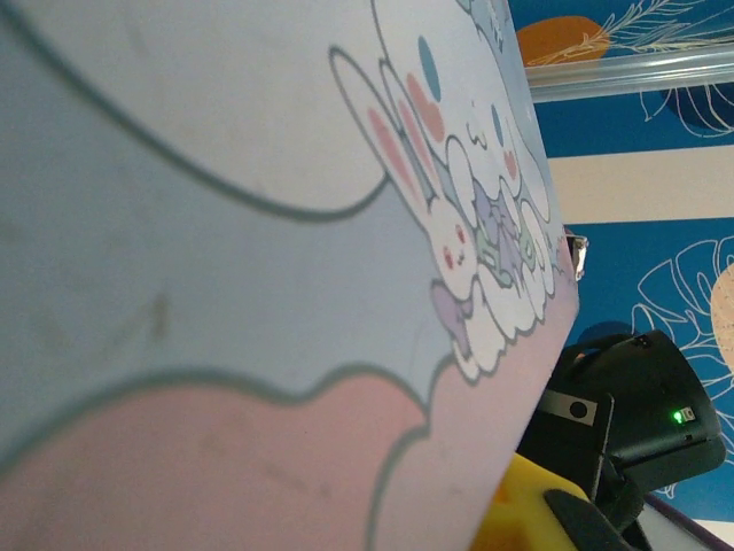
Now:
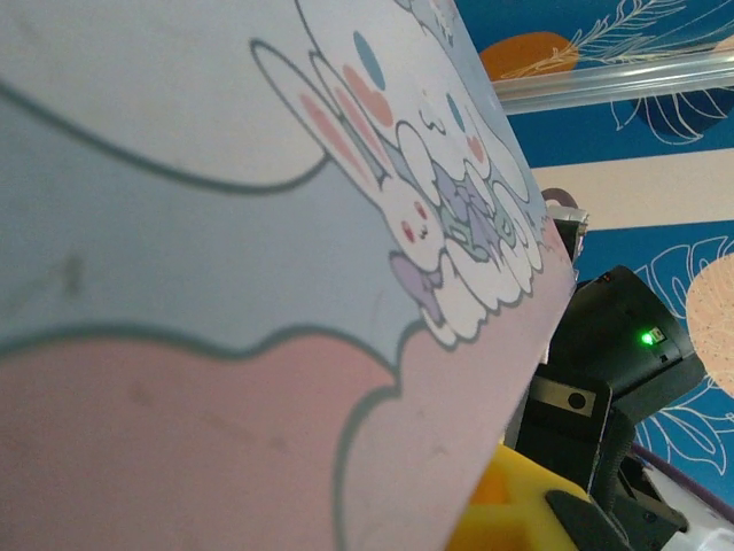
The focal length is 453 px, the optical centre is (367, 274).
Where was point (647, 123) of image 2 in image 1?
[677, 114]
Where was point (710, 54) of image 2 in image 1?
out of view
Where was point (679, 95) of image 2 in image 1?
[712, 87]
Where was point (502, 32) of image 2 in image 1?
[532, 16]
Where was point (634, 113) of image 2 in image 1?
[664, 104]
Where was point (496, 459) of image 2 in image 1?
moved
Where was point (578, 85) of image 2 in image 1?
[607, 74]
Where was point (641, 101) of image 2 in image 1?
[672, 92]
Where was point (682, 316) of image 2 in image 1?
[707, 312]
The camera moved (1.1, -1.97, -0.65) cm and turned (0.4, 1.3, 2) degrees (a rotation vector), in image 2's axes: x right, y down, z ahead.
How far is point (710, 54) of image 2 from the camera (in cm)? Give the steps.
In image 1: out of view, so can't triangulate
Estimated depth: about 68.0 cm
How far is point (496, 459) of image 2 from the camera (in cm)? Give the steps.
In image 1: it moved, so can't triangulate
Estimated depth: about 7.2 cm
